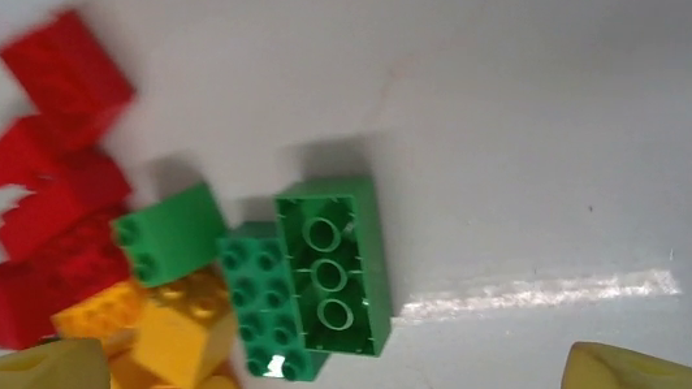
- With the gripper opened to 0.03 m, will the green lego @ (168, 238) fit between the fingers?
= No
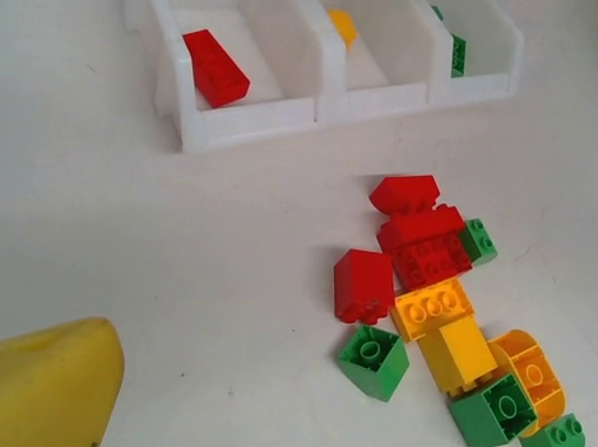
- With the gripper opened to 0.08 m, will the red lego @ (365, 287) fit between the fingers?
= Yes
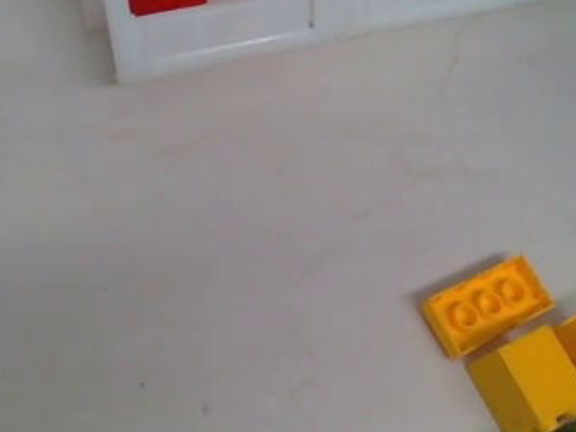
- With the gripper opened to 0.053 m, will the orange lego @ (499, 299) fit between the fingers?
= Yes
